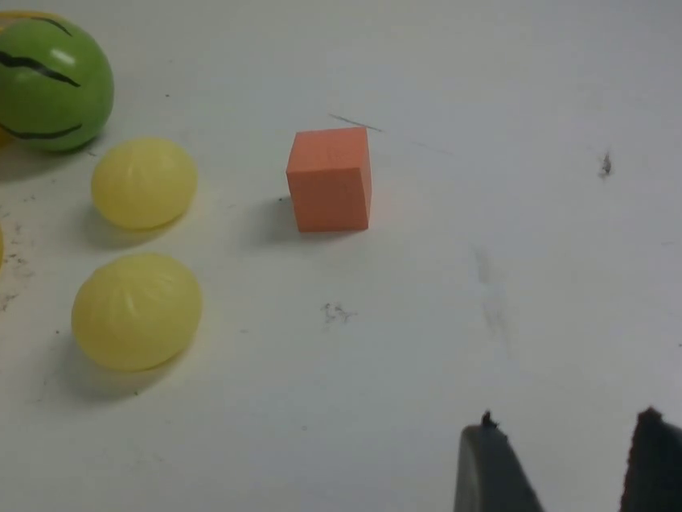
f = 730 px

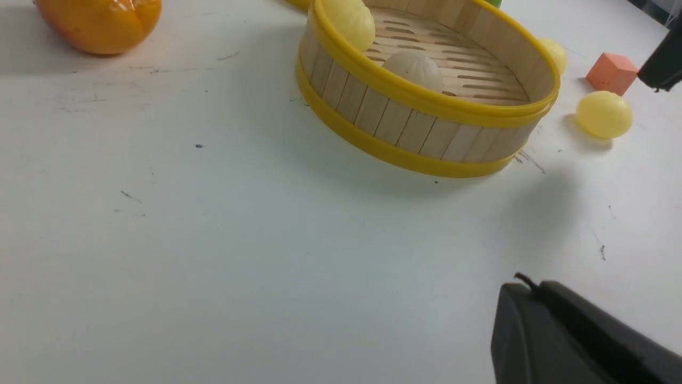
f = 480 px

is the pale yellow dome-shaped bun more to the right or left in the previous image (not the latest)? left
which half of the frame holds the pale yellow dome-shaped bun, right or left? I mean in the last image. right
